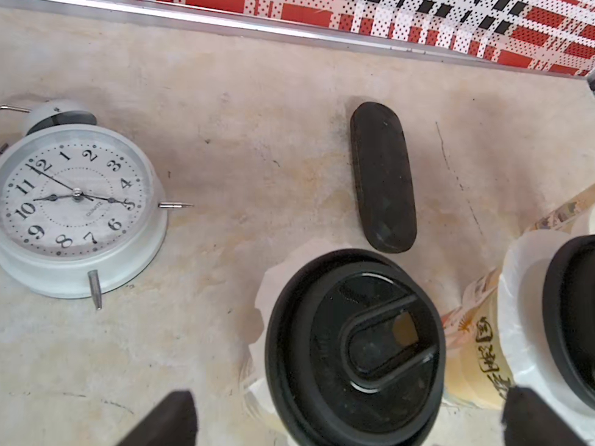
In this photo, the way the black lid @ x=356, y=330 must go, left or right, to reach the white alarm clock @ x=64, y=193 is left.
Vertical direction of the white alarm clock @ x=64, y=193 from the black lid @ x=356, y=330 in the frame: up
Against the black lid @ x=356, y=330, in depth from the camera, the white alarm clock @ x=64, y=193 is farther.
